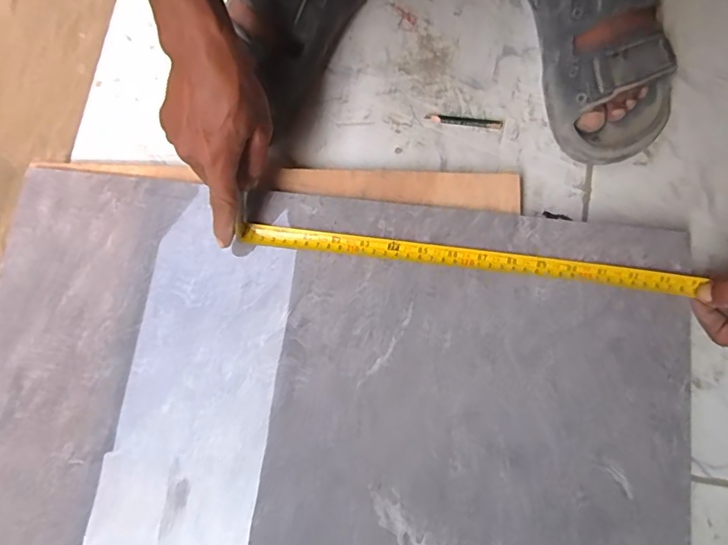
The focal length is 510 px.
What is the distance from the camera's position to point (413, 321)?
430 millimetres

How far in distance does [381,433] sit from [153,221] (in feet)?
0.90

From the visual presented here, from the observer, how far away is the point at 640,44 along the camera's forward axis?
1.394ft

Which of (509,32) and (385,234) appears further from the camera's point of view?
(509,32)

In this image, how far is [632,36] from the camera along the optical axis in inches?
16.65

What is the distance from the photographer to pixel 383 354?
0.43m

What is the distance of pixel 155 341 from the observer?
1.454 feet

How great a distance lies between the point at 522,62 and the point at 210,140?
0.31m

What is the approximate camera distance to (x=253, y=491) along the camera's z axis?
0.41m

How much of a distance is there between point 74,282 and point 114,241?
0.05 m

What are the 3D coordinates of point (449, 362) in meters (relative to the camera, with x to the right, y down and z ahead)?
(0.071, 0.075, 0.424)

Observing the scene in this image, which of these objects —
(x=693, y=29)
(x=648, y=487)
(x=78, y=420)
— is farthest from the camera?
(x=693, y=29)

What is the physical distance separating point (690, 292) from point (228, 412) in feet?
1.30

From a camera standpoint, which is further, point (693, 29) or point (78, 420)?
point (693, 29)

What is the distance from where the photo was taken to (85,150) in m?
0.50

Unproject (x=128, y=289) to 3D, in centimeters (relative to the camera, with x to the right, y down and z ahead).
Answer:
(-20.7, 1.5, 45.1)

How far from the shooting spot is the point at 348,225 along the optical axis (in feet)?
1.46

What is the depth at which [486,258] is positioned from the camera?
0.43 meters

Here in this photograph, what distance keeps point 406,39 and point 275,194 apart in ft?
0.69

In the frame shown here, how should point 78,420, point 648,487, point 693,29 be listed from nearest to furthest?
point 648,487
point 78,420
point 693,29

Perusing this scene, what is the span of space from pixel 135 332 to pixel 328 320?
0.551 feet

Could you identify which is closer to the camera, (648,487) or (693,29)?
(648,487)

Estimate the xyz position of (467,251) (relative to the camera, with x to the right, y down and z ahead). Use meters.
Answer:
(0.090, -0.018, 0.434)
